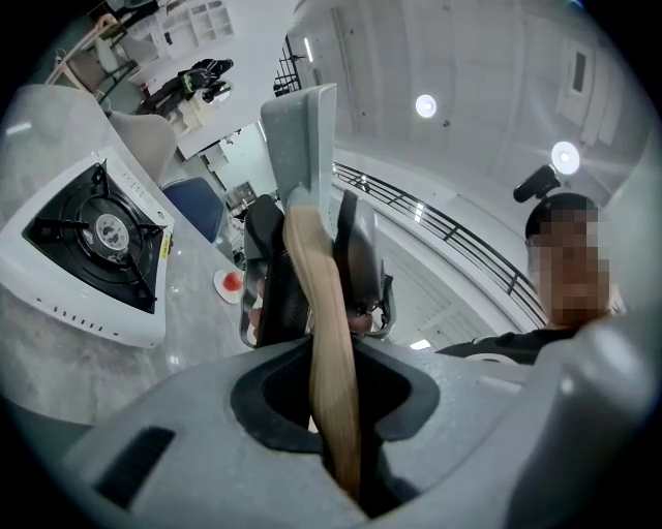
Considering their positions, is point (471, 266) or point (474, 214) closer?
point (471, 266)

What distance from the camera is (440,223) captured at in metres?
2.231

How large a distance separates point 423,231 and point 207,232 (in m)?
2.233

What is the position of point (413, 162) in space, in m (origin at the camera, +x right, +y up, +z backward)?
(1.992, 2.421, -3.185)

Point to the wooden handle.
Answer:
[329, 381]

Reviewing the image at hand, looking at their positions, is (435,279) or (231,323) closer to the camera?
(231,323)

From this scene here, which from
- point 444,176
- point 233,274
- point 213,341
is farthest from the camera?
point 444,176

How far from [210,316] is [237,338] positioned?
0.367ft

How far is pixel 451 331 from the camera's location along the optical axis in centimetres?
216.1

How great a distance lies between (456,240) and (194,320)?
280.8cm

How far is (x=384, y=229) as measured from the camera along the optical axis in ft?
7.062

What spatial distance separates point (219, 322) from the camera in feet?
1.238

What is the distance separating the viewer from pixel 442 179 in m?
2.762

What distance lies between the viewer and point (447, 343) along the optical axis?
2.374 metres

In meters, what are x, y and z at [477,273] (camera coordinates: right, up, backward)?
(1.636, -0.133, -1.375)

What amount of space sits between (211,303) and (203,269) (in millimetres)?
134

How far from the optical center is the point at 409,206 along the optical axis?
8.519 feet

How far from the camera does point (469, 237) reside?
77.25 inches
